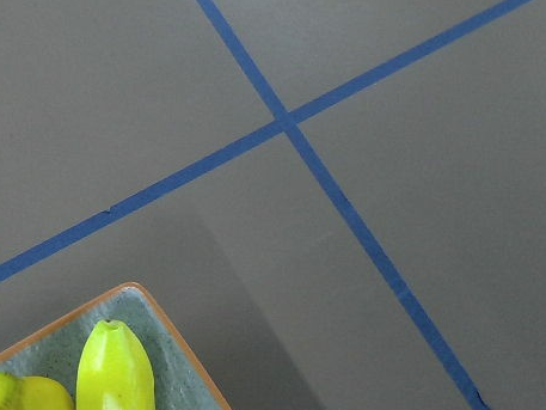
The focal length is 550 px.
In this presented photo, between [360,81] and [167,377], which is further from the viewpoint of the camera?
[360,81]

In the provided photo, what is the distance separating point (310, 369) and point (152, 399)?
0.115 meters

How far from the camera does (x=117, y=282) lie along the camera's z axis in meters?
0.339

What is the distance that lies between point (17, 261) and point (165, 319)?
4.94 inches

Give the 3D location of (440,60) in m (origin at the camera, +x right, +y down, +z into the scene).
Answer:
(0.119, -0.103, 0.415)

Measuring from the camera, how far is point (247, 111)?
0.386 meters

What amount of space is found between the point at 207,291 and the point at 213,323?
2.0 cm

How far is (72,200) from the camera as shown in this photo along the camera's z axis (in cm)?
35.3

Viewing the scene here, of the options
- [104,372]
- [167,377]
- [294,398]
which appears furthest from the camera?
[294,398]

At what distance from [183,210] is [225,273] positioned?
0.049 metres

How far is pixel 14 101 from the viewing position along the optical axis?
14.62 inches

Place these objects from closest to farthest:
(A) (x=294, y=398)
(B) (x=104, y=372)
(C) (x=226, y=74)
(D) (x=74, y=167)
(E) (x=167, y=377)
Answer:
(B) (x=104, y=372) < (E) (x=167, y=377) < (A) (x=294, y=398) < (D) (x=74, y=167) < (C) (x=226, y=74)

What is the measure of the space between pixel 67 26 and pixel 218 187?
0.162 metres

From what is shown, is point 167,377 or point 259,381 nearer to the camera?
point 167,377

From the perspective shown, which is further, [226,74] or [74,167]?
[226,74]

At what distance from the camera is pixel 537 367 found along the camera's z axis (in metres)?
0.348

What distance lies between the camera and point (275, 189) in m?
0.370

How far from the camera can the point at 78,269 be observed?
1.110 feet

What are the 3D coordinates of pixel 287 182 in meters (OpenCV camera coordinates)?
(0.009, -0.015, 0.372)

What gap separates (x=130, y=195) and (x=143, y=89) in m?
0.078

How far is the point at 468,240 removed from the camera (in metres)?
0.371

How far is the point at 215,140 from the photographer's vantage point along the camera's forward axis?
14.83 inches

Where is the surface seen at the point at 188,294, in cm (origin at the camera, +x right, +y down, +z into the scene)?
(-5.3, 5.6, 34.0)
